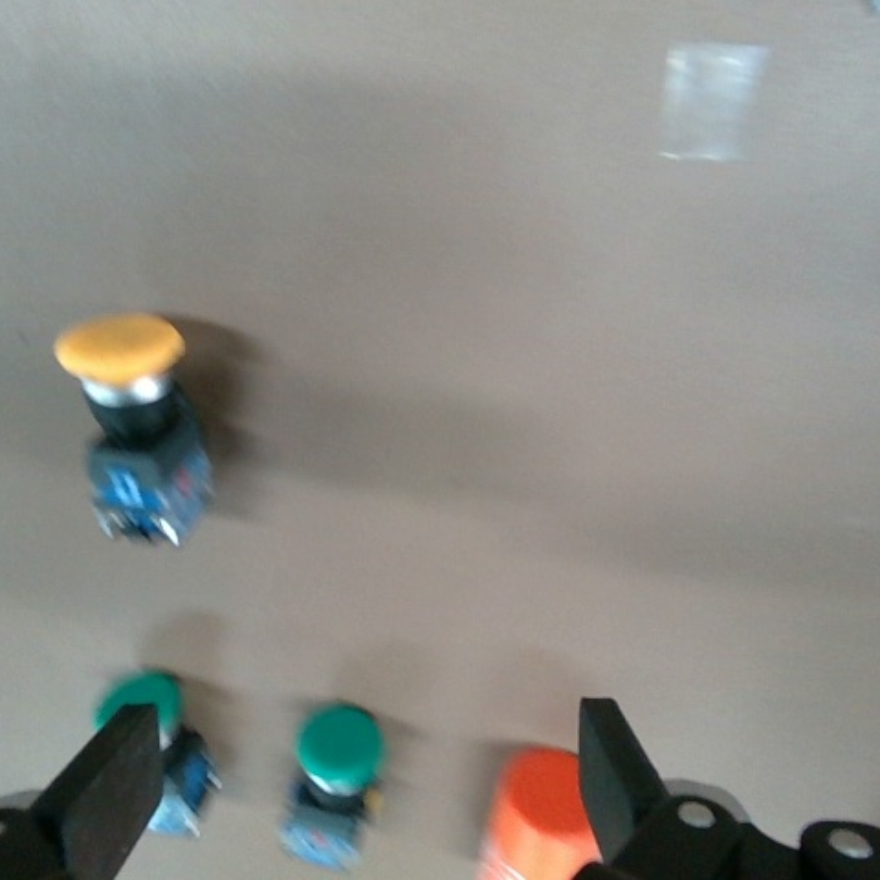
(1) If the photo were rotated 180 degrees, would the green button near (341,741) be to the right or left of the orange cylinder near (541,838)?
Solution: right
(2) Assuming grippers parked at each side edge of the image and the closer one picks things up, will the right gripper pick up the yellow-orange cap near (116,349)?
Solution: no
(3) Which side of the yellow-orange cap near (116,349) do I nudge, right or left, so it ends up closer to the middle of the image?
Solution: left
